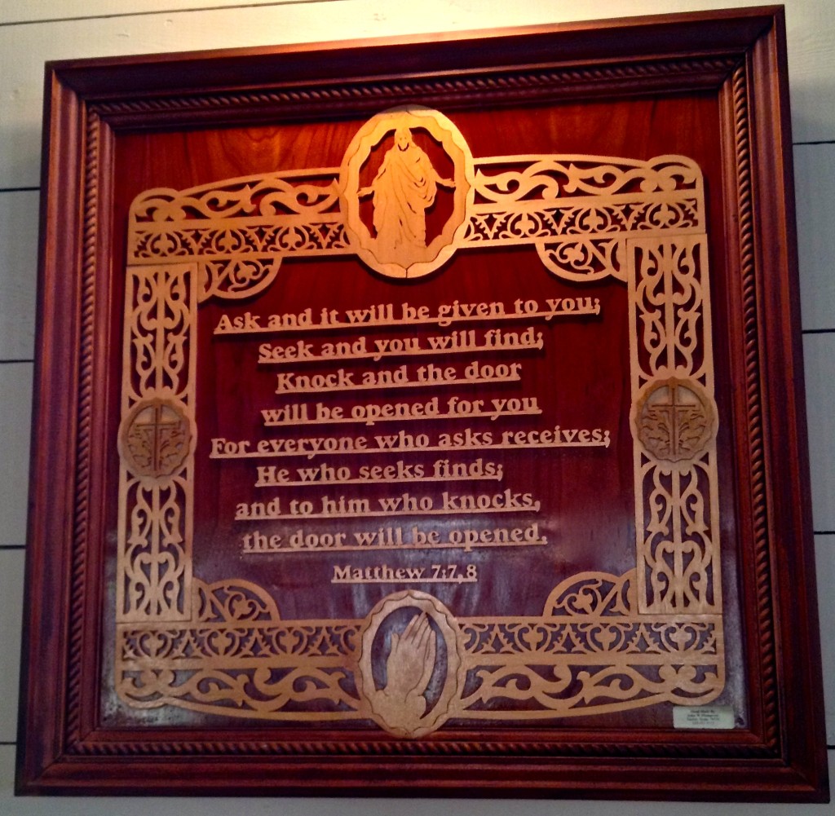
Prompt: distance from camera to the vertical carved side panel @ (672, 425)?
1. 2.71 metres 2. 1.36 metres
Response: 2.

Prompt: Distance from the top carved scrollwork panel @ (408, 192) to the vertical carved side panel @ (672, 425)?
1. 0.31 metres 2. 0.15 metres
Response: 1.

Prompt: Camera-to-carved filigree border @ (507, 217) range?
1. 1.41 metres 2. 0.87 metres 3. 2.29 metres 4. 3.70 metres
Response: 1.

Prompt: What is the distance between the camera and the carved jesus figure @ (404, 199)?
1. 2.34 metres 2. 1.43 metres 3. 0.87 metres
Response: 2.

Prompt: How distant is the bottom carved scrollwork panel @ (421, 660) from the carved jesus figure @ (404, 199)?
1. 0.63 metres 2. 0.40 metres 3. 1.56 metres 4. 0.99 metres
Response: 2.

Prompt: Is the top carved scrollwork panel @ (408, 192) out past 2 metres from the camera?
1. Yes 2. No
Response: 2.

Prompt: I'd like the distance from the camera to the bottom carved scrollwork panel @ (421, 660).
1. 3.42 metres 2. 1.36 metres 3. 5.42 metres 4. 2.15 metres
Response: 2.

